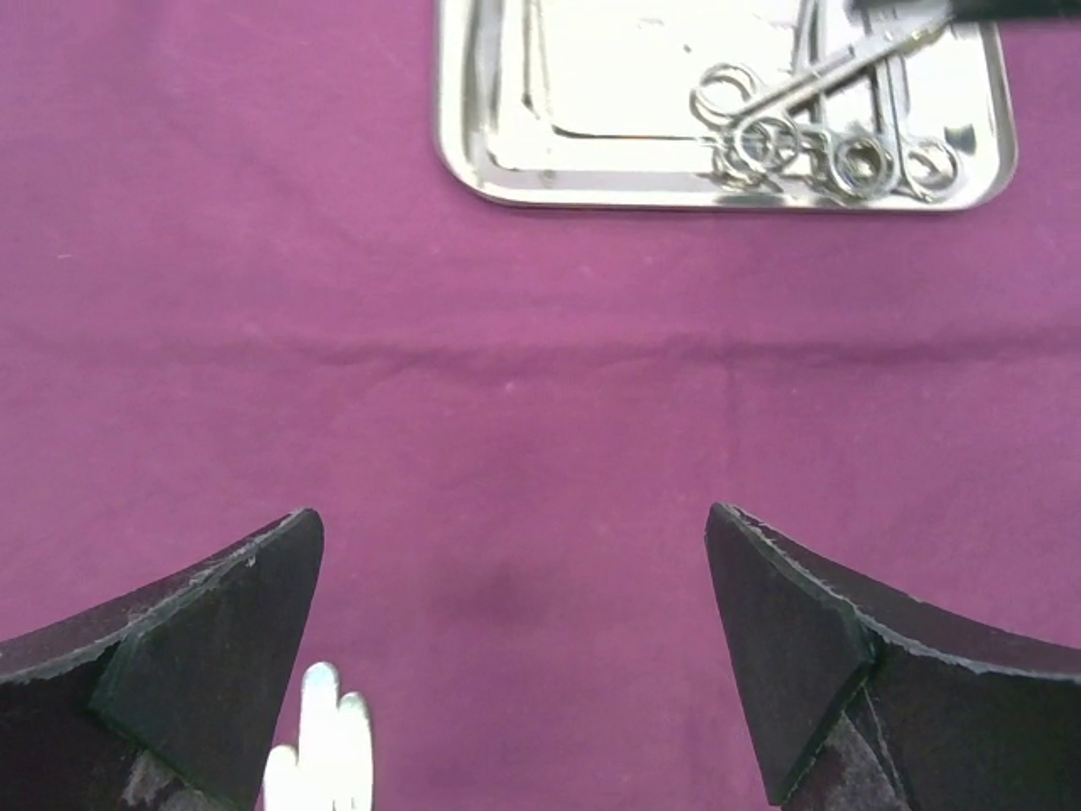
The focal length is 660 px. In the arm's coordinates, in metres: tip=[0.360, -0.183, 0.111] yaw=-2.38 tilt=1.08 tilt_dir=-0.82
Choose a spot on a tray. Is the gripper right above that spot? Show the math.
Tray: at (575, 87)
Spot straight below the gripper: (516, 538)
Error right in the image ~ 0.022 m
Error up in the image ~ 0.187 m
Image right, in the arm's axes = (cos(yaw), sin(yaw)) = (cos(-2.38), sin(-2.38)) = (-0.724, -0.690)
Image up, in the arm's axes = (-sin(yaw), cos(yaw)) = (0.690, -0.724)
Move = error right * image right + error up * image up = 0.022 * (-0.724, -0.690) + 0.187 * (0.690, -0.724) = (0.113, -0.151) m
Target = tip + move = (0.360, -0.183) + (0.113, -0.151) = (0.473, -0.334) m
Distance to move = sqrt(0.113**2 + (-0.151)**2) = 0.189 m
Lined up (within 0.02 m)? 0.189 >= 0.02, so no
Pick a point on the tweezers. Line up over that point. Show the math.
Tweezers: at (816, 88)
Spot straight below the gripper: (516, 538)
Error right in the image ~ 0.128 m
Error up in the image ~ 0.192 m
Image right, in the arm's axes = (cos(yaw), sin(yaw)) = (cos(-2.38), sin(-2.38)) = (-0.724, -0.690)
Image up, in the arm's axes = (-sin(yaw), cos(yaw)) = (0.690, -0.724)
Move = error right * image right + error up * image up = 0.128 * (-0.724, -0.690) + 0.192 * (0.690, -0.724) = (0.040, -0.227) m
Target = tip + move = (0.360, -0.183) + (0.040, -0.227) = (0.400, -0.410) m
Distance to move = sqrt(0.040**2 + (-0.227)**2) = 0.230 m
Lined up before the move (within 0.02 m)? 0.230 >= 0.02, so no
